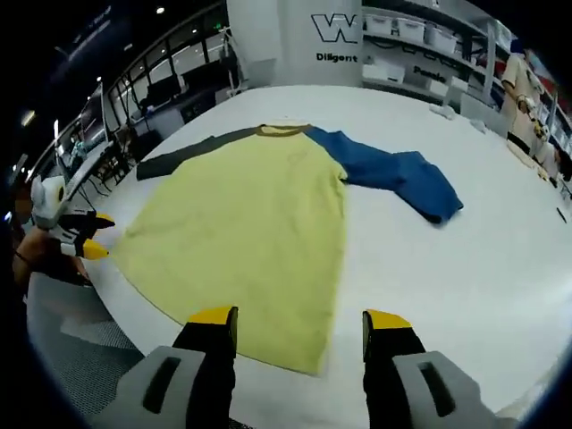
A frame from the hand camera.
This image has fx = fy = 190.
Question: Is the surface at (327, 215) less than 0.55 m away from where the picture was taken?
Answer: Yes.

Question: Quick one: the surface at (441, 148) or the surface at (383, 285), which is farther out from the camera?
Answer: surface at (441, 148)

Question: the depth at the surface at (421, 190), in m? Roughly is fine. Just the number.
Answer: 0.24

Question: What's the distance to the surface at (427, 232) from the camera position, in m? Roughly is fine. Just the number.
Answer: 0.20

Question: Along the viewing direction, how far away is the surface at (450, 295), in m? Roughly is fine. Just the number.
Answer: 0.14

